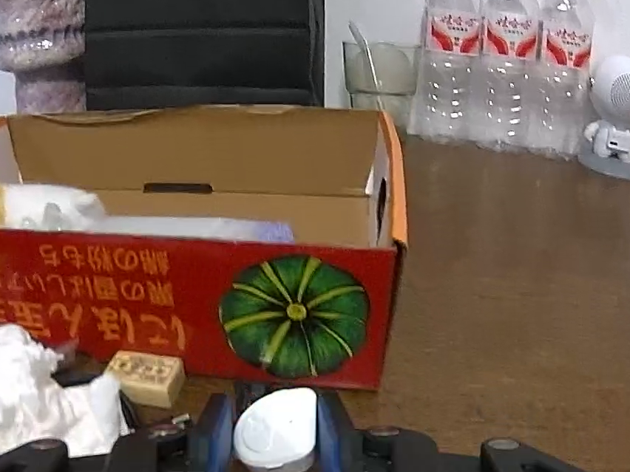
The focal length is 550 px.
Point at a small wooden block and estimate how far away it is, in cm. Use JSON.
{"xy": [145, 375], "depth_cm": 22.6}
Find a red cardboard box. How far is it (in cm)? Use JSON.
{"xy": [123, 283], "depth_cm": 22.2}
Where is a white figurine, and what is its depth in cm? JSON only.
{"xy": [620, 113], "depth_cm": 48.9}
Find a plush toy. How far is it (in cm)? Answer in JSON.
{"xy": [12, 203], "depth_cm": 30.6}
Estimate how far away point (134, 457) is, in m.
0.09
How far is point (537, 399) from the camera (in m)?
0.23
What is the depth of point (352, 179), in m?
0.41
